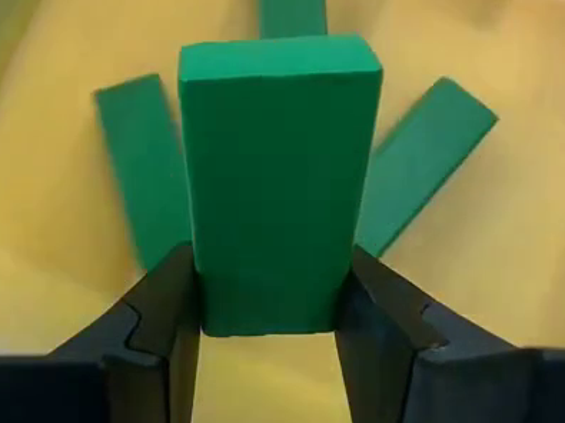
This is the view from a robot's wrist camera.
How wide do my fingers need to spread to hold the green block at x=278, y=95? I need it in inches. Roughly 1.1 inches.
